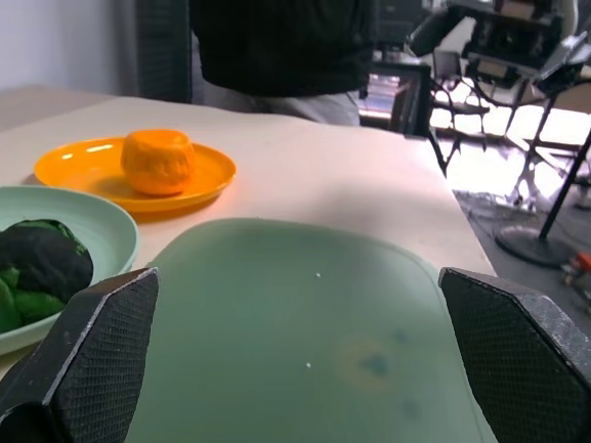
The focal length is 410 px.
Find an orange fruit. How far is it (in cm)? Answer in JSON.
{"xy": [157, 159], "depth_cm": 35.9}
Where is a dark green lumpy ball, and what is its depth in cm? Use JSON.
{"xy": [23, 276], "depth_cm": 19.1}
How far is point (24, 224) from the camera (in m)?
0.206
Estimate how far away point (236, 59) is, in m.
0.891
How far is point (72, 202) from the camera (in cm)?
32.4
